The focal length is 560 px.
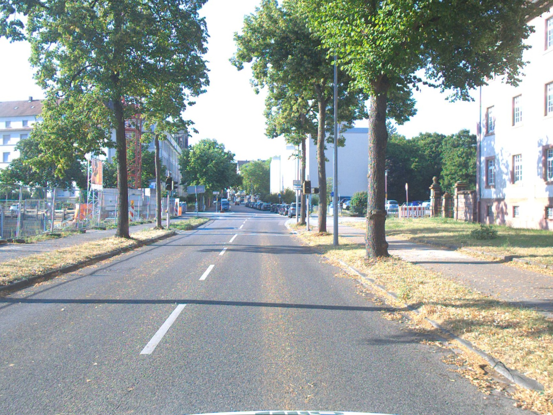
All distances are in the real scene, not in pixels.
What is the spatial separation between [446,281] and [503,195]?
26.7 meters

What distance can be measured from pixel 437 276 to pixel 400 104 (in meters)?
15.6

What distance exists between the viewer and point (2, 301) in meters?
9.06

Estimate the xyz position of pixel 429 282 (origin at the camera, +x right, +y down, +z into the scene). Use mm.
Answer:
(2939, 1373, 10739)

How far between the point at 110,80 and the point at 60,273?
31.2 ft

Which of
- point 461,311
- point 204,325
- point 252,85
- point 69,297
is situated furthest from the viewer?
point 252,85

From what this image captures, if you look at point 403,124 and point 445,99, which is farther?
point 403,124

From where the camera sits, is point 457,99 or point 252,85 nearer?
point 457,99

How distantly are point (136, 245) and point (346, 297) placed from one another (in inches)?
531

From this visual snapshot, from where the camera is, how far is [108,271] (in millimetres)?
13206

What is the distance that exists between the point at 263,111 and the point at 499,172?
51.7 feet

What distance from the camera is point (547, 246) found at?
16914 mm

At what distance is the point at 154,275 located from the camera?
12547 millimetres

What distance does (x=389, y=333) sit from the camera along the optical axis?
692cm

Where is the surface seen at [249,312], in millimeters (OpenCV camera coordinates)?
(-395, 1454, 8156)

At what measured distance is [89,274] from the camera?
12.9 metres

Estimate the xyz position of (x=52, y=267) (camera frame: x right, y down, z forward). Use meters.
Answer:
(-5.27, 1.33, 13.03)

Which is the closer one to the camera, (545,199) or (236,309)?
(236,309)

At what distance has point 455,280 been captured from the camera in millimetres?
10841

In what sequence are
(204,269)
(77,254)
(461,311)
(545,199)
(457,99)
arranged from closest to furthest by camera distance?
(461,311) → (204,269) → (77,254) → (457,99) → (545,199)

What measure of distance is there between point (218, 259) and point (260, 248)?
4651mm

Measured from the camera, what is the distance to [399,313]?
8.17m

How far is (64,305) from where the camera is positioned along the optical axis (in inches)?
345
